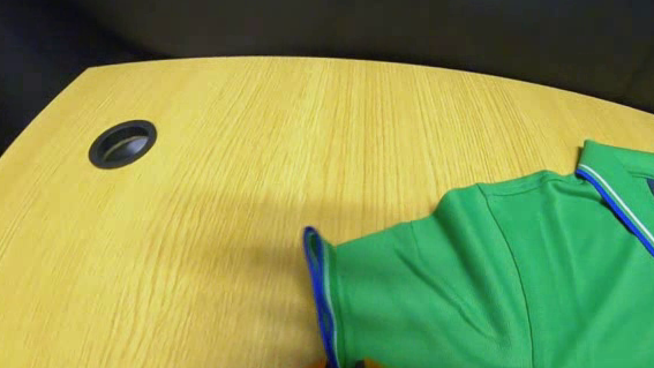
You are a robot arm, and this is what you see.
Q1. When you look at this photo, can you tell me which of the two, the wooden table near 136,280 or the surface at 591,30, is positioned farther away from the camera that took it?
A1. the surface at 591,30

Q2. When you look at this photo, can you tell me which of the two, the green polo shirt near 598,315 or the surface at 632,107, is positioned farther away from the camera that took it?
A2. the surface at 632,107

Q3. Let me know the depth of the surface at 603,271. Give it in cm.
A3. ~15.7 cm

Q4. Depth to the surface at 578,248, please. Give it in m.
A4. ~0.170 m

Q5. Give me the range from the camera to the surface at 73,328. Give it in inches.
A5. ~5.3 in

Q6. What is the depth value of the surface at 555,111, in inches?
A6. ~10.7 in

